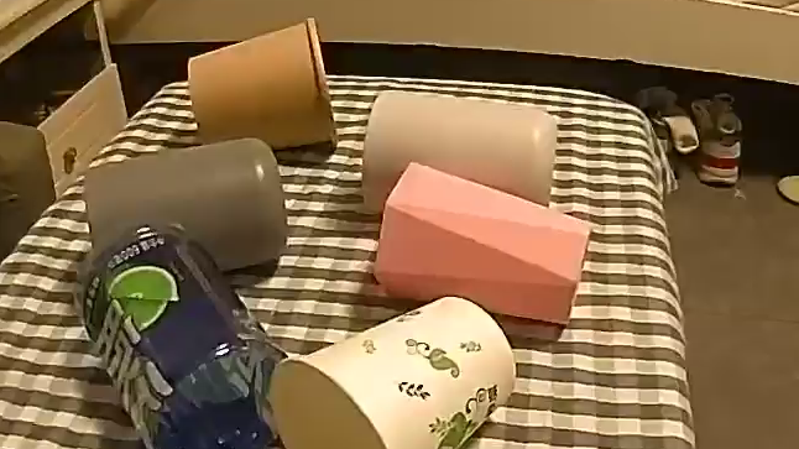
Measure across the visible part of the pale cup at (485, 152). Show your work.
Actual span ~ 10.5 cm
Opposite edges: (363, 152), (555, 152)
Span in pixels = 555 - 363 = 192 px
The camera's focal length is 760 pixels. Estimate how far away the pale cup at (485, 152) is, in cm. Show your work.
Depth = focal length * actual span / span in pixels = 760 * 10.5 / 192 = 41.6 cm
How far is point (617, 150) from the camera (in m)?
0.52
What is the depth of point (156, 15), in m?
1.35
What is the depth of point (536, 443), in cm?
32.7
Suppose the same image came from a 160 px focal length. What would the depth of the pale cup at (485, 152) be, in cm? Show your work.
Depth = focal length * actual span / span in pixels = 160 * 10.5 / 192 = 8.8 cm
